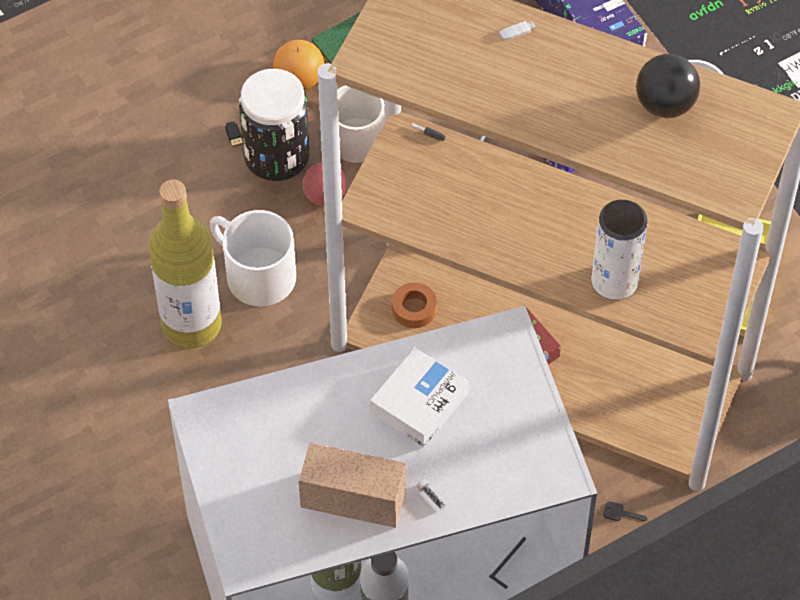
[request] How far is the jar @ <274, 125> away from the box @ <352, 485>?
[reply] Around 0.67 m, point to point.
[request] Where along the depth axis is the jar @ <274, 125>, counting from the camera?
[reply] That's 3.19 m.
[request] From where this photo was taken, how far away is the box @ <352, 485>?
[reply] 2.67 m, roughly.
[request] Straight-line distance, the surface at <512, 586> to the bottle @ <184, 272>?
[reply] Around 0.54 m, point to point.
